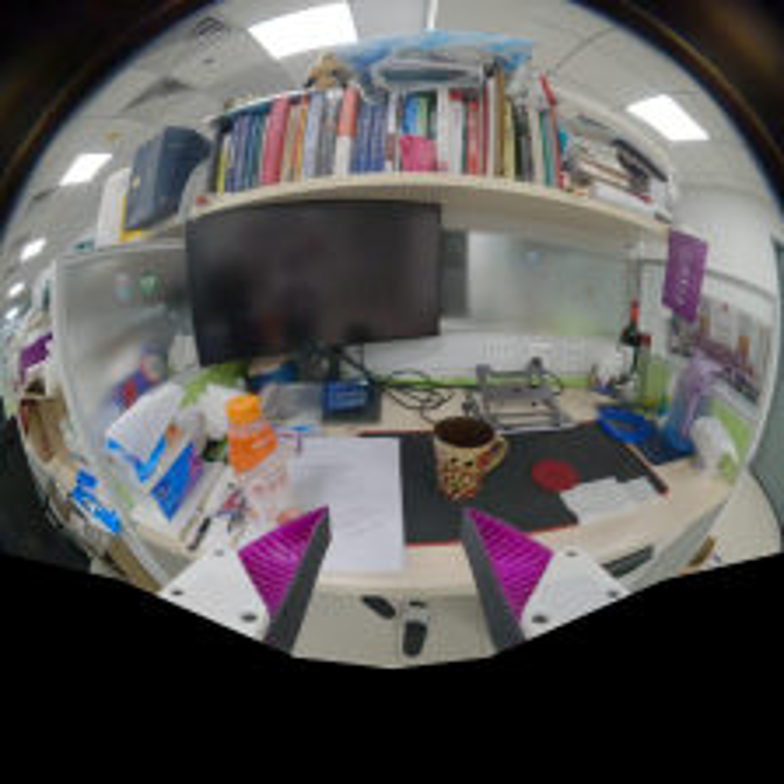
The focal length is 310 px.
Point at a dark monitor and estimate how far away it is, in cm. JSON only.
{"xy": [320, 278], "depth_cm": 62.7}
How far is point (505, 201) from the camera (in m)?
0.544
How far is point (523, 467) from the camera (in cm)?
53.0
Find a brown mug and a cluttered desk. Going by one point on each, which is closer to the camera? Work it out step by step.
Brown mug: at (467, 453), depth ~ 42.1 cm
Cluttered desk: at (425, 558), depth ~ 37.3 cm
Depths: 37.3 < 42.1
Closer to the camera: cluttered desk
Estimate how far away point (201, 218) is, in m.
0.494
